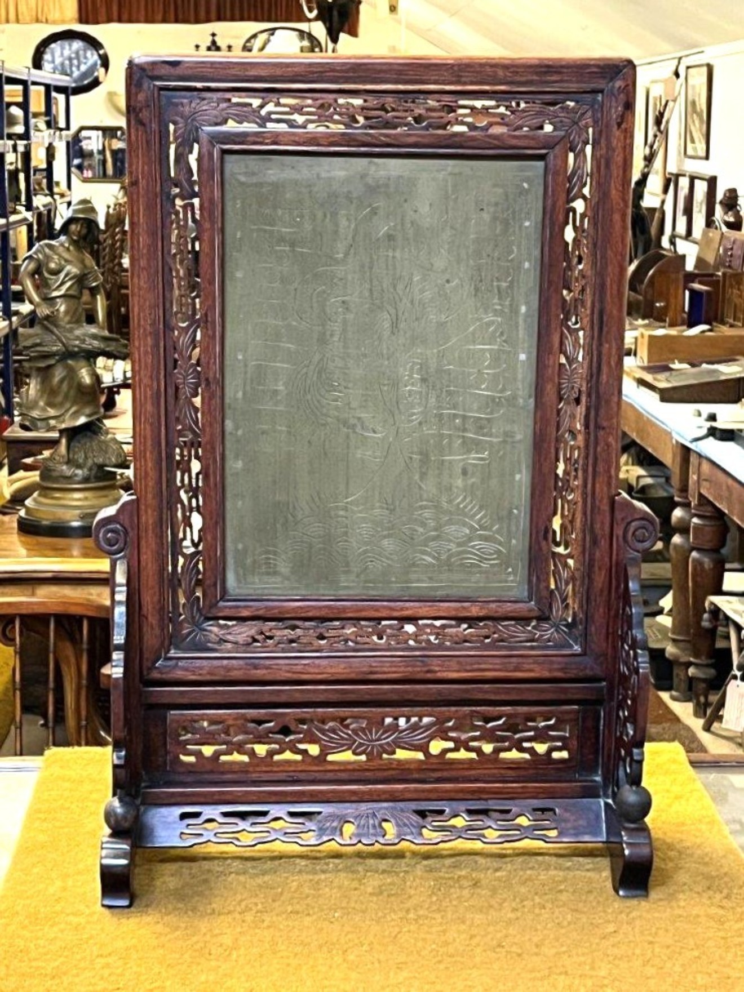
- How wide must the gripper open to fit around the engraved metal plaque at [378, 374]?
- I'd estimate 0.22 m.
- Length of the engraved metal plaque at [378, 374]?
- Estimated 0.32 m.
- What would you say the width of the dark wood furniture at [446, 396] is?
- About 0.35 m across.
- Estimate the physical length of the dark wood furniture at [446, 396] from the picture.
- 0.58 m, roughly.
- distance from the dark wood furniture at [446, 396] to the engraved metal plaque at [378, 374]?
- Roughly 0.05 m in a straight line.
